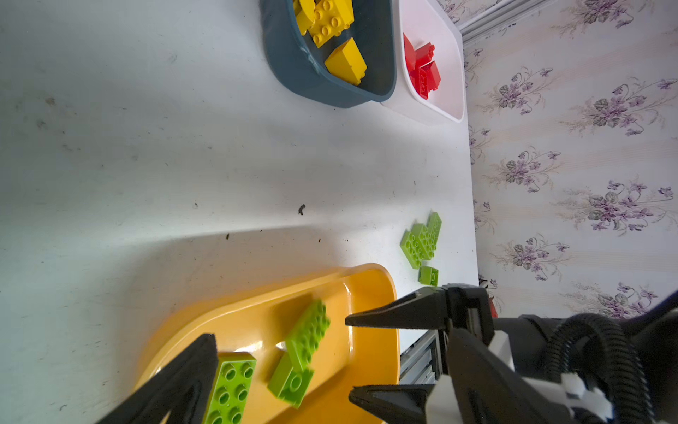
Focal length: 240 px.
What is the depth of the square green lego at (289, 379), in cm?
22.7
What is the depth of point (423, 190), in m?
0.480
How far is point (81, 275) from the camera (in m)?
0.149
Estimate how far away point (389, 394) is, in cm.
18.2
